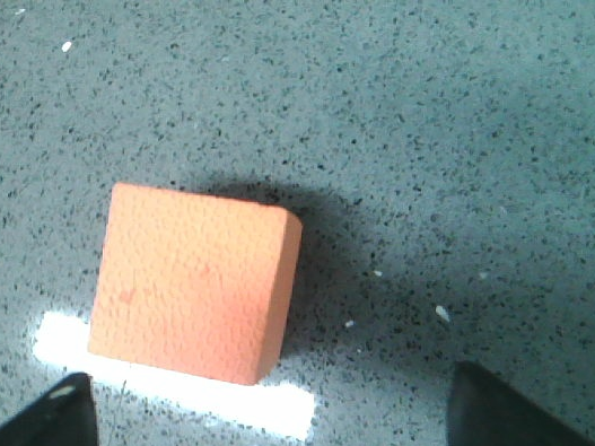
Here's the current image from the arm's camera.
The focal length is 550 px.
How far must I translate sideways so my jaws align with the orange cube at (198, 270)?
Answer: Probably 2.7 centimetres to the left.
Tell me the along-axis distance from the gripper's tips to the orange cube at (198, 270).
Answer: 7.1 centimetres ahead.
